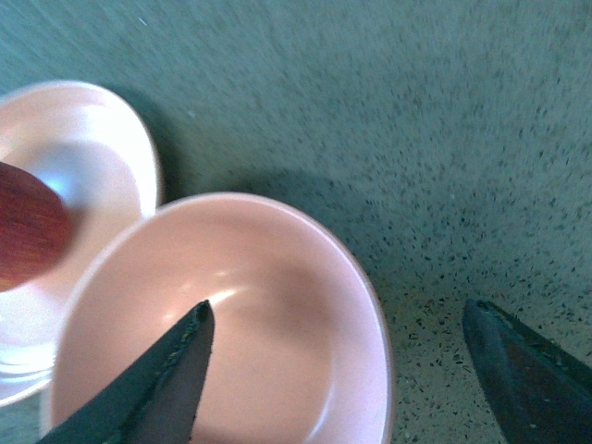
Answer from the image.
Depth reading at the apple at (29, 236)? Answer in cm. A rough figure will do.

20 cm.

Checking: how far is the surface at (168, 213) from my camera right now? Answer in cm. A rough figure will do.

16 cm.

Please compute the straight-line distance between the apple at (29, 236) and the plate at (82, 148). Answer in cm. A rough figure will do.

8 cm.

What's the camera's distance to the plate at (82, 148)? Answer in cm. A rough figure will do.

26 cm.

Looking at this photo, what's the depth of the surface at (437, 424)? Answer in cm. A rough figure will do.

16 cm.

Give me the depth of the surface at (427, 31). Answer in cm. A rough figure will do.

22 cm.

